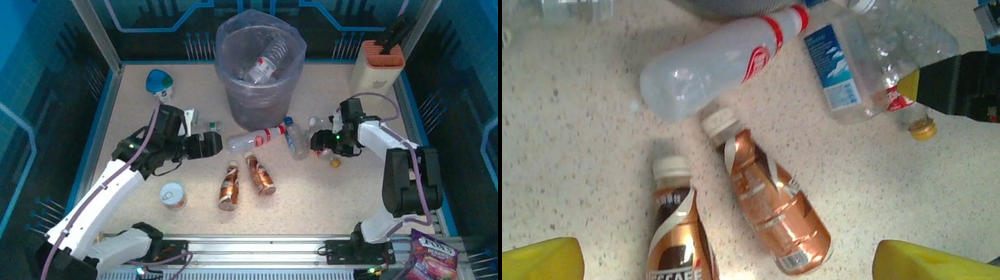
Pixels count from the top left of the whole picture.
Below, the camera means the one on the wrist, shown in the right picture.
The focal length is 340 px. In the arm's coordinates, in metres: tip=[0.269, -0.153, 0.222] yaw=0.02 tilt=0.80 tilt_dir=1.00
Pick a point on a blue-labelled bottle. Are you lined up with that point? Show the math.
Blue-labelled bottle: at (835, 66)
Going straight down, the gripper lands at: (601, 211)
Gap right in the image ≈ 0.223 m
Gap up in the image ≈ 0.150 m
Image right, in the arm's axes = (cos(yaw), sin(yaw)) = (cos(0.02), sin(0.02)) = (1.000, 0.020)
Image up, in the arm's axes = (-sin(yaw), cos(yaw)) = (-0.020, 1.000)
Move = gap right × image right + gap up × image up = 0.223 × (1.000, 0.020) + 0.150 × (-0.020, 1.000) = (0.220, 0.154) m
New position = tip + move = (0.269, -0.153) + (0.220, 0.154) = (0.489, 0.001) m
Distance to move = √(0.220² + 0.154²) = 0.269 m
Lined up (within 0.02 m)? 0.269 ≥ 0.02, so no
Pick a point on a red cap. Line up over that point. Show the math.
Red cap: at (803, 16)
Going straight down, the gripper lands at: (601, 211)
Gap right in the image ≈ 0.189 m
Gap up in the image ≈ 0.203 m
Image right, in the arm's axes = (cos(yaw), sin(yaw)) = (cos(0.02), sin(0.02)) = (1.000, 0.020)
Image up, in the arm's axes = (-sin(yaw), cos(yaw)) = (-0.020, 1.000)
Move = gap right × image right + gap up × image up = 0.189 × (1.000, 0.020) + 0.203 × (-0.020, 1.000) = (0.185, 0.207) m
New position = tip + move = (0.269, -0.153) + (0.185, 0.207) = (0.454, 0.054) m
Distance to move = √(0.185² + 0.207²) = 0.278 m
Lined up already (within 0.02 m)? 0.278 ≥ 0.02, so no
